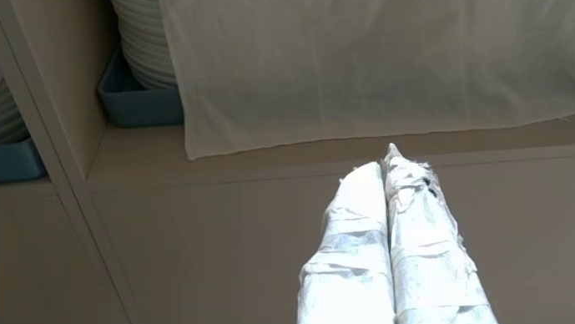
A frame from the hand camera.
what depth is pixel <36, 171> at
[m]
0.516 m
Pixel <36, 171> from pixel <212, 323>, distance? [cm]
26.4 cm
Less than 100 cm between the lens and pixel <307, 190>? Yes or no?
Yes
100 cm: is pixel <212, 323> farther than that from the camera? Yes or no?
No
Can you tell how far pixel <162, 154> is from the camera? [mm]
538 mm
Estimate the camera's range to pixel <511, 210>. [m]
0.550 m
